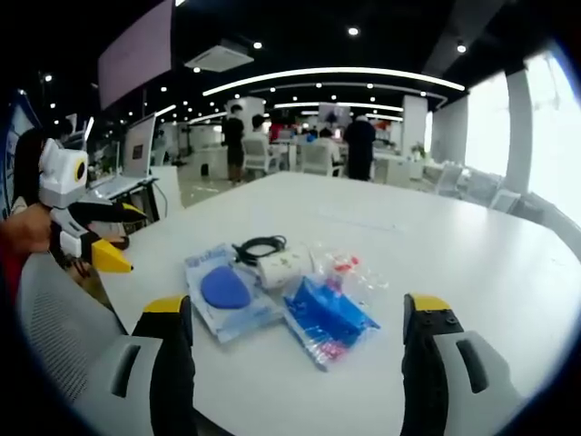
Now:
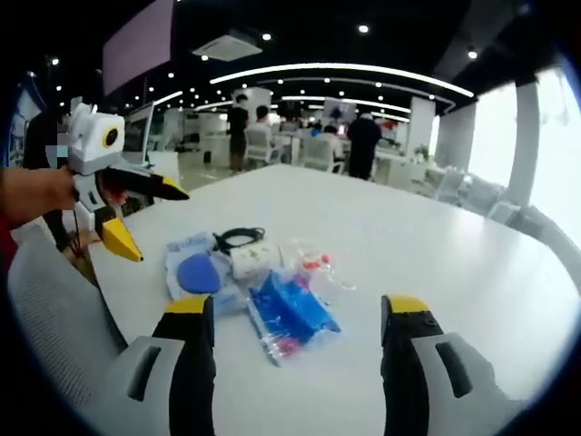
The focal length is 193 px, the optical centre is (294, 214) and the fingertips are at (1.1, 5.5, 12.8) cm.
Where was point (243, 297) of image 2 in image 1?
[278, 307]
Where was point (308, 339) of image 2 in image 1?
[354, 339]
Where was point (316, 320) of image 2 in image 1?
[355, 320]
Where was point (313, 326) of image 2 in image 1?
[356, 326]
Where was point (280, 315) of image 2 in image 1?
[318, 321]
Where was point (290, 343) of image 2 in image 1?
[334, 347]
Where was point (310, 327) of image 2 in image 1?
[354, 327]
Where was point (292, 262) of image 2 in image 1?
[321, 268]
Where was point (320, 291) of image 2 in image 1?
[352, 292]
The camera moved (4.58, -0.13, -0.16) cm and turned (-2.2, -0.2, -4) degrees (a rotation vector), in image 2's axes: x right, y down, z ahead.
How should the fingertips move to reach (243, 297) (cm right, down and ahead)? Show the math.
Same point in image 1: (278, 307)
Lens distortion: too large to triangulate
Estimated depth: about 26.7 cm
Right of the camera: about -7.8 cm
Down from the camera: about 12.6 cm
From the fingertips = (right, down, depth) - fingertips = (-7.8, 12.6, 26.7) - (1.1, 5.5, 12.8) = (-8.9, 7.1, 13.9) cm
Is that point where the fingertips would close? no
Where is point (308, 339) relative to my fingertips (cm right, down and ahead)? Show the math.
Same point in image 1: (354, 339)
Lens distortion: too large to triangulate
Estimated depth: about 19.8 cm
Right of the camera: about 1.6 cm
Down from the camera: about 15.1 cm
From the fingertips = (right, down, depth) - fingertips = (1.6, 15.1, 19.8) - (1.1, 5.5, 12.8) = (0.5, 9.6, 7.0) cm
Is that point where the fingertips would close? no
